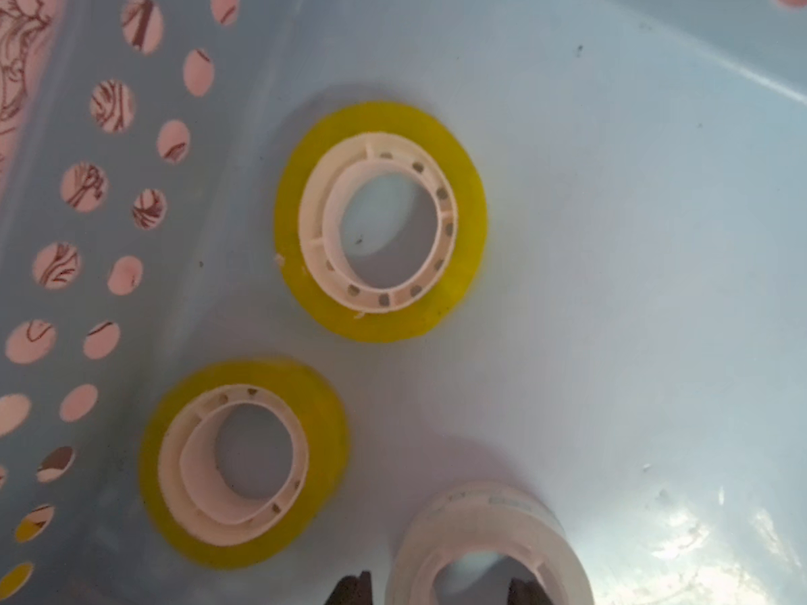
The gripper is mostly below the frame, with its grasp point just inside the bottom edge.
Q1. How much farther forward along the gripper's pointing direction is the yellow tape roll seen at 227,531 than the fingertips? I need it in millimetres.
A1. Approximately 18 millimetres.

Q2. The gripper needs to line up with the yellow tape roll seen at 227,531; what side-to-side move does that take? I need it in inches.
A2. Left by 2.1 inches.

